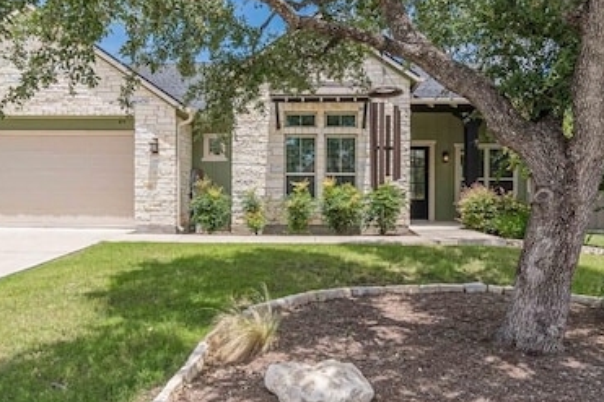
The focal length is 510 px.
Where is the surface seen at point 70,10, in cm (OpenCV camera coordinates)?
(-162, -133, 352)

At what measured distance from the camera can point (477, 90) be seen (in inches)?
177

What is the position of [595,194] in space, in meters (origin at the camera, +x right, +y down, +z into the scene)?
(2.39, -0.06, 4.19)

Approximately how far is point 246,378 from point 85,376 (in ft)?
3.91

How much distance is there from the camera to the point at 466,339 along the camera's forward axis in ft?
15.4

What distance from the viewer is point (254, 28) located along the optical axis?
7.00m

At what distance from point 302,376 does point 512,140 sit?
104 inches

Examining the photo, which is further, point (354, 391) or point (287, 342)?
point (287, 342)

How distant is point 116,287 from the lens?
21.5 feet

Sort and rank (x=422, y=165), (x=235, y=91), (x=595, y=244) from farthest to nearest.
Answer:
(x=422, y=165), (x=595, y=244), (x=235, y=91)

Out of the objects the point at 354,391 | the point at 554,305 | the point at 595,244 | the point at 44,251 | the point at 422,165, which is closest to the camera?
the point at 354,391

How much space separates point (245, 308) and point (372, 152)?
25.6 feet

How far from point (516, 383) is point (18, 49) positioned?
5023 mm

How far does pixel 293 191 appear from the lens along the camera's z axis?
12.8m

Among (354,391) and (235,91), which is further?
(235,91)

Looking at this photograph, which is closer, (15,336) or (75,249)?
(15,336)

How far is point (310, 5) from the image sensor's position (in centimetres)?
627

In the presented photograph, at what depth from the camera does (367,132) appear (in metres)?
12.9

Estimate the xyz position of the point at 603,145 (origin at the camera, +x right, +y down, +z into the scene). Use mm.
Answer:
(2427, -451, 4120)

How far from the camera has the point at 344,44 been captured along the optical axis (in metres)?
7.09

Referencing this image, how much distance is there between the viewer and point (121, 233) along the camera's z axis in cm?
1225

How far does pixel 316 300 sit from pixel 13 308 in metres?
3.35

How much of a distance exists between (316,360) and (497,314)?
2306 millimetres
